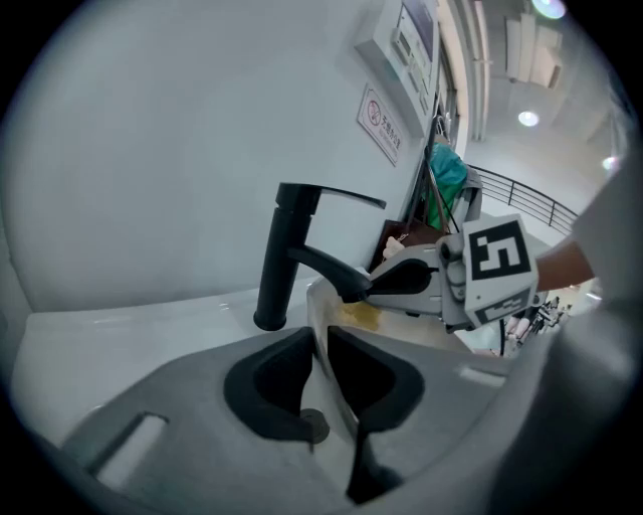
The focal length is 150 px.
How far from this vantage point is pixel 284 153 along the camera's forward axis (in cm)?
20.5

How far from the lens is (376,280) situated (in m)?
0.20

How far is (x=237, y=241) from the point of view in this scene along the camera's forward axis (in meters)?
0.21

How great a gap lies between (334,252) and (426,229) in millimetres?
350

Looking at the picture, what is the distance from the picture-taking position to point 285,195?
0.13 m

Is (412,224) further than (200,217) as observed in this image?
Yes

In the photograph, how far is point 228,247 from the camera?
0.677 ft

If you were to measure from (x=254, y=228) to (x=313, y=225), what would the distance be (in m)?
0.12

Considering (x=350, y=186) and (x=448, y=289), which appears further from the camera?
(x=350, y=186)

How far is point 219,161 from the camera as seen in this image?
151 mm

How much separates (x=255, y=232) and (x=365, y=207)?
1.012 ft

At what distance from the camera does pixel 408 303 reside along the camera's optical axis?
0.16 meters

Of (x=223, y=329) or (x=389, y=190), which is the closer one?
(x=223, y=329)

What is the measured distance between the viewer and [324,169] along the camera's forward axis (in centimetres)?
26.8

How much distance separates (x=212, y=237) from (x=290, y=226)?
131 millimetres

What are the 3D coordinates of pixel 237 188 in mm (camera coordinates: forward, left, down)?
(182, 114, -90)

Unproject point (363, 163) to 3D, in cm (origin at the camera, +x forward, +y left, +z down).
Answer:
(33.3, -10.2, -22.4)

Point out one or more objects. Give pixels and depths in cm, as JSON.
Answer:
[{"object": "faucet", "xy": [282, 250], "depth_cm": 14.3}]
